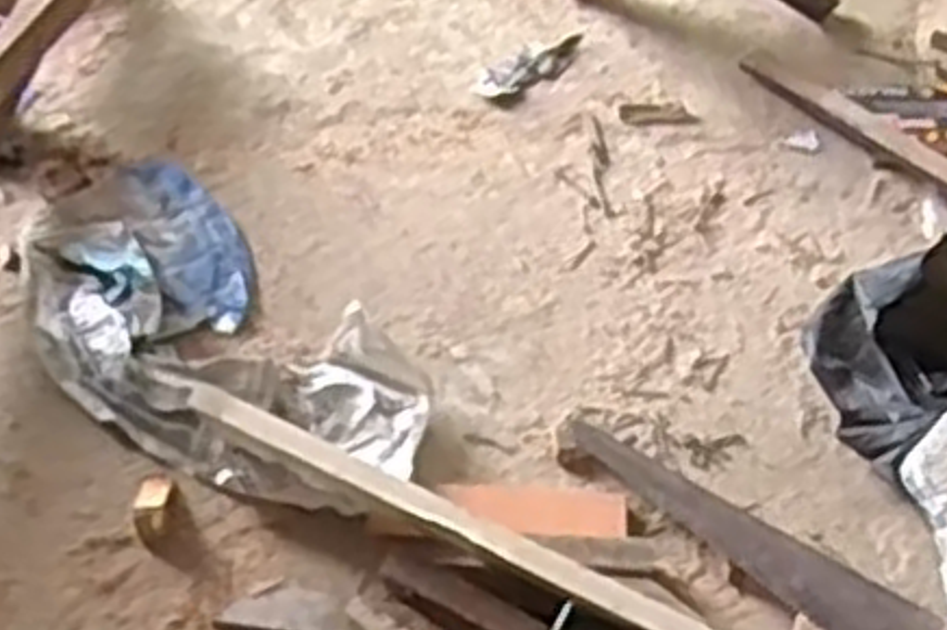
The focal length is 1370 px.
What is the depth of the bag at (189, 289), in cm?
99.0
